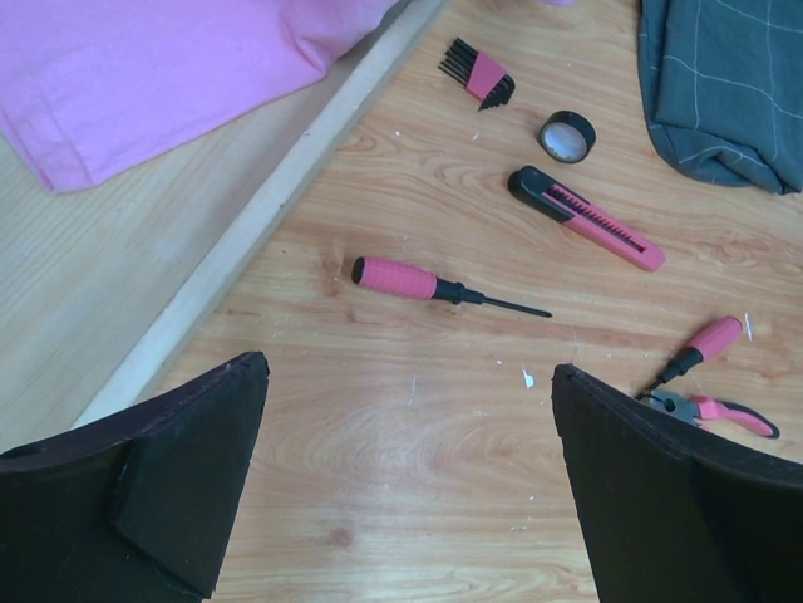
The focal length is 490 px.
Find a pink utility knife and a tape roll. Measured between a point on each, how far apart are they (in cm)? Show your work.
Pink utility knife: pixel (531, 185), depth ≈ 37.4 cm
Tape roll: pixel (567, 137), depth ≈ 38.3 cm
Gap across the image ≈ 5.1 cm
Depth gap = 38.3 - 37.4 = 0.9 cm
Distance = sqrt(gap across the image^2 + depth gap^2) = sqrt(5.1^2 + 0.9^2) = 5.2 cm
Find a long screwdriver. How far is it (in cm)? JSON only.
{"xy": [399, 279], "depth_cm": 32.4}
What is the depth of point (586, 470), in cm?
11.7
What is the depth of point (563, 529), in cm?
36.6
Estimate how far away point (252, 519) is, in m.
0.293
